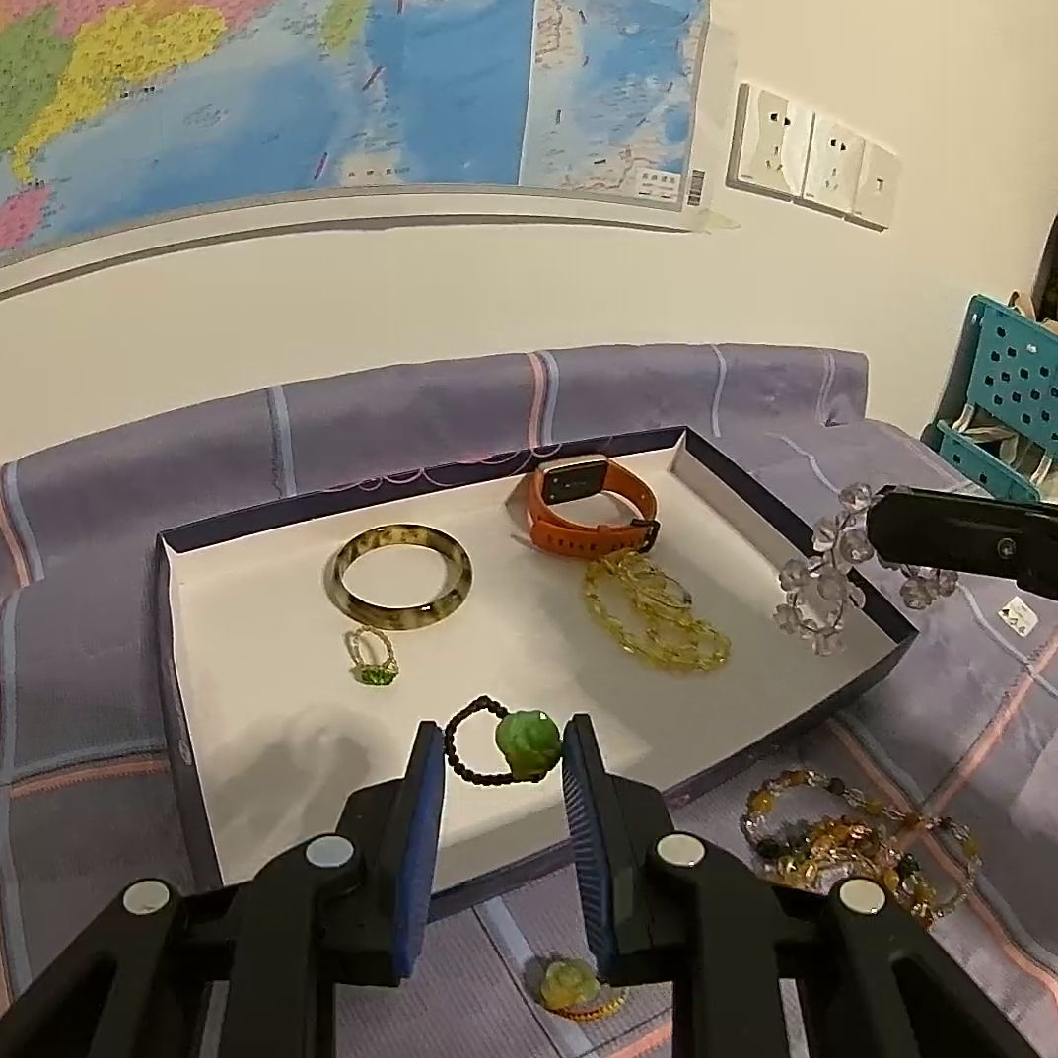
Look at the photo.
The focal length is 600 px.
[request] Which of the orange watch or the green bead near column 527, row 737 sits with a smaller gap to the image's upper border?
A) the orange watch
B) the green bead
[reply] A) the orange watch
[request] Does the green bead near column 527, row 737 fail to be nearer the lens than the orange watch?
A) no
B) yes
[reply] A) no
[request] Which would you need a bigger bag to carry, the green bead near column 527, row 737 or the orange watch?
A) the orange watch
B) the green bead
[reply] A) the orange watch
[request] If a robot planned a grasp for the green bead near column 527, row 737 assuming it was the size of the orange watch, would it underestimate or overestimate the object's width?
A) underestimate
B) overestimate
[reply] B) overestimate
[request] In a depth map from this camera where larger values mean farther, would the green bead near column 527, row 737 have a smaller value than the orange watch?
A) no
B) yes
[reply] B) yes
